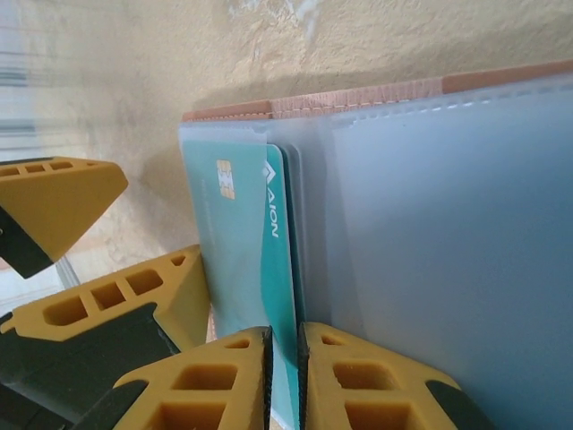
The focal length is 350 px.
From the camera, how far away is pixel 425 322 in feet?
0.23

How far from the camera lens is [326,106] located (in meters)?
0.09

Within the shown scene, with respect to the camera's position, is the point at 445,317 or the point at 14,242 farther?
the point at 14,242

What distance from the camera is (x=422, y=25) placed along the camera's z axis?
2.54 inches

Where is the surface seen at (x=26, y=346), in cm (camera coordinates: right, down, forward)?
(-6.6, 3.4, 8.9)

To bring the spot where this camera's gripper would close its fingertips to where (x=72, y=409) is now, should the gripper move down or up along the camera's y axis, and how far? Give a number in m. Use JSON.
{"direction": "down", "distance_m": 0.020}

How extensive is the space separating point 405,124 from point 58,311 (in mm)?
106

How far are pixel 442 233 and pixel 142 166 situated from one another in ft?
0.56

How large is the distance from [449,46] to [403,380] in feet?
0.20

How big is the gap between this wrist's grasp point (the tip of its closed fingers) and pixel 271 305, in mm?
10

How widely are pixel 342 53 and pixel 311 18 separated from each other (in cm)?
1.4

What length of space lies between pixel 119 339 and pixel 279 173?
64 millimetres

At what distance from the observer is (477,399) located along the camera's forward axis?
6.6 centimetres

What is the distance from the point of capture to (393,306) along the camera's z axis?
0.07 metres

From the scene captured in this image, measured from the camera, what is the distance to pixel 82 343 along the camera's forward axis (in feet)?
0.30

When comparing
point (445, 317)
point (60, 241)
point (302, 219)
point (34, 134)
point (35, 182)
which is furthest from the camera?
point (34, 134)

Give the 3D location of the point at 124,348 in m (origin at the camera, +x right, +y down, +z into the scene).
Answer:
(-0.045, 0.039, 0.099)

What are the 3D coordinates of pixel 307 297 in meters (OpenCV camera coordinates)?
(0.006, 0.023, 0.095)

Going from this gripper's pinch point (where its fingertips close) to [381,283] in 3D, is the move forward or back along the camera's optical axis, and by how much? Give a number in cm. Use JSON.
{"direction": "back", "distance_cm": 1.8}

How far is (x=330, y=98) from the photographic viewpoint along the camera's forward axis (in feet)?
0.28

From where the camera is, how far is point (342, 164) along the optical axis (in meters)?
0.08

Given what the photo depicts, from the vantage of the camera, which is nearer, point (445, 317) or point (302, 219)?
point (445, 317)

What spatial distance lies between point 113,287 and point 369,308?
0.267ft

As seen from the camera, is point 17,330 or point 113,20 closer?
point 17,330

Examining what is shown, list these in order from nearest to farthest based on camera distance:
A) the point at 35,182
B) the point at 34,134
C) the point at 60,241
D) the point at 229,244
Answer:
1. the point at 229,244
2. the point at 35,182
3. the point at 60,241
4. the point at 34,134

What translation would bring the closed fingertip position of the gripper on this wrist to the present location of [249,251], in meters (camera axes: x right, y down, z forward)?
(-0.011, -0.023, 0.009)

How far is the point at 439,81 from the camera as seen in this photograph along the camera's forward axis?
2.52 inches
